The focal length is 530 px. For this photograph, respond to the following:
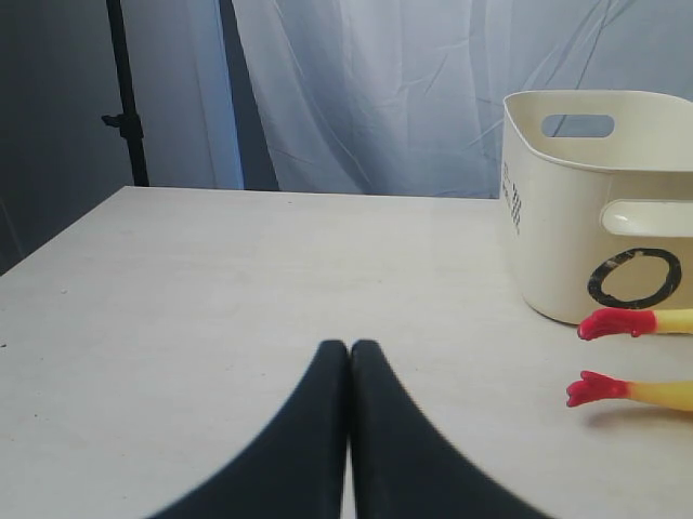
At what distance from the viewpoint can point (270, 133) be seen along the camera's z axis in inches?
38.99

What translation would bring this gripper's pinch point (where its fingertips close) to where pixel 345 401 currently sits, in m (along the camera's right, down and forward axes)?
(-0.001, -0.003, -0.029)

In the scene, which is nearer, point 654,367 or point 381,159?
point 654,367

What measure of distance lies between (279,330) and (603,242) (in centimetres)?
26.3

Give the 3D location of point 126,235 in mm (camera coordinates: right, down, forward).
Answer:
(-252, 0, 618)

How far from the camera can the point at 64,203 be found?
1.147m

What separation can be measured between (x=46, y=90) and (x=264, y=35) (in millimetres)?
463

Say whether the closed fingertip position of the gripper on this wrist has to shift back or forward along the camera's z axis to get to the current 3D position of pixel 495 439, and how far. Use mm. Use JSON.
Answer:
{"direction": "forward", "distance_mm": 227}

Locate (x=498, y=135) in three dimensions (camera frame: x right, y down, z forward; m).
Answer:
(0.231, -0.150, 0.803)

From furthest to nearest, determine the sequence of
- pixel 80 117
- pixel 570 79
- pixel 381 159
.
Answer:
pixel 80 117 → pixel 381 159 → pixel 570 79

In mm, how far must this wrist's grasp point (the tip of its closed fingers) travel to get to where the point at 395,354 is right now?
310

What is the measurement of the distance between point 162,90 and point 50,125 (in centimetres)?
22.6

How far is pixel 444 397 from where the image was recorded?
379 mm

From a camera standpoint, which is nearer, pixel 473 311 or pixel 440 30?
pixel 473 311

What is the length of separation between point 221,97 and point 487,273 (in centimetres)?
71.7

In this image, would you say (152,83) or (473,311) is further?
(152,83)

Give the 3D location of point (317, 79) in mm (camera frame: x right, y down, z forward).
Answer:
(-45, -257, 878)

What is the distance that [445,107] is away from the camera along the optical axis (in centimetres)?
80.4

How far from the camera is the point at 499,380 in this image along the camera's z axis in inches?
15.46

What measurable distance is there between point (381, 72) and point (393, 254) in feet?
1.188

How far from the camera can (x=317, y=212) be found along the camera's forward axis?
0.656 metres

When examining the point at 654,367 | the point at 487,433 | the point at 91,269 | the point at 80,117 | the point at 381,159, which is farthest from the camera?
the point at 80,117

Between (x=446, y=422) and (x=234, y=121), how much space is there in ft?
2.708

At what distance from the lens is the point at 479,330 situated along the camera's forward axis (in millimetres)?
444

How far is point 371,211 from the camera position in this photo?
2.148ft

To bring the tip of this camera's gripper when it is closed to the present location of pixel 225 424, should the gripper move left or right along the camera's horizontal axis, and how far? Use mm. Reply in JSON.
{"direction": "left", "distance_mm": 83}

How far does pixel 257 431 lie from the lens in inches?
14.03
